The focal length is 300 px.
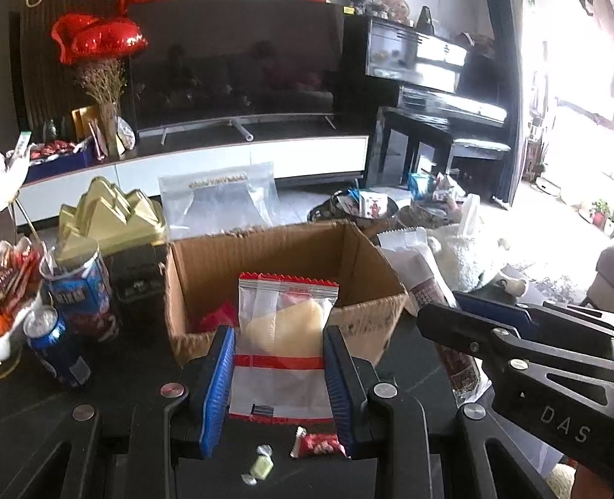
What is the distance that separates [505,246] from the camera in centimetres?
54.6

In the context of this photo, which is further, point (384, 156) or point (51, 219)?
point (384, 156)

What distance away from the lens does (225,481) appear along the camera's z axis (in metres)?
0.245

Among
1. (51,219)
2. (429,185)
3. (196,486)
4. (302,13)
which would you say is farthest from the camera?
(302,13)

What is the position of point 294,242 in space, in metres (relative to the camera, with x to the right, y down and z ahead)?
(-0.016, -0.010, 0.391)

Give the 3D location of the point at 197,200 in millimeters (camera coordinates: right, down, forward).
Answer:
(-185, -85, 490)

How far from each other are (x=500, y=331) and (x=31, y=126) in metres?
2.005

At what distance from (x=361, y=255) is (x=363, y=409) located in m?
0.317

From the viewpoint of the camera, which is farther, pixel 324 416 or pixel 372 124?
pixel 372 124

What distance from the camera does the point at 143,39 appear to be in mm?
1054

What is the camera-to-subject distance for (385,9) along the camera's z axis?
1.443 metres

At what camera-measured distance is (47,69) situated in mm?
937

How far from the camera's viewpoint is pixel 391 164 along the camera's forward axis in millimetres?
2119

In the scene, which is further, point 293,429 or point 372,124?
point 372,124

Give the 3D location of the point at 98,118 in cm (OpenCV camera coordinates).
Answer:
(-102.2, -67.1, 115.1)

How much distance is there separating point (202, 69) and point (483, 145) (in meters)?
1.751

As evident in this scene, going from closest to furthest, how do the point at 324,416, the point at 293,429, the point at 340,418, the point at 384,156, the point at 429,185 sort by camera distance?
the point at 340,418
the point at 324,416
the point at 293,429
the point at 429,185
the point at 384,156

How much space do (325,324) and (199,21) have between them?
5.364 ft

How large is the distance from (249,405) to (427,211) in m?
0.625

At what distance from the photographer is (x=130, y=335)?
0.388 meters

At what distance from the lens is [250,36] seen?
129.2 cm

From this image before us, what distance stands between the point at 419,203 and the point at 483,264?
8.72 inches

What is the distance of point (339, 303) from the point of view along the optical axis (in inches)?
17.90
